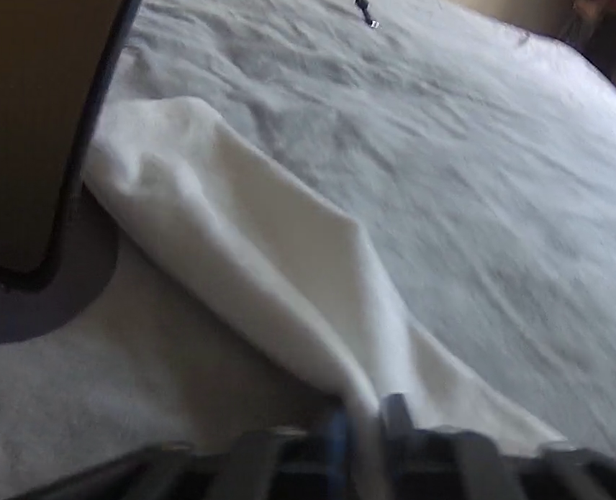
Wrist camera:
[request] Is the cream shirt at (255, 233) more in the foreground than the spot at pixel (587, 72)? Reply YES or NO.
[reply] YES
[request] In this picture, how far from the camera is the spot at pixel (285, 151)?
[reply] 28.5cm
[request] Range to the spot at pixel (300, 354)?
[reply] 15.7cm
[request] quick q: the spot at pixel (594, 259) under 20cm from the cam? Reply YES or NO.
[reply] NO
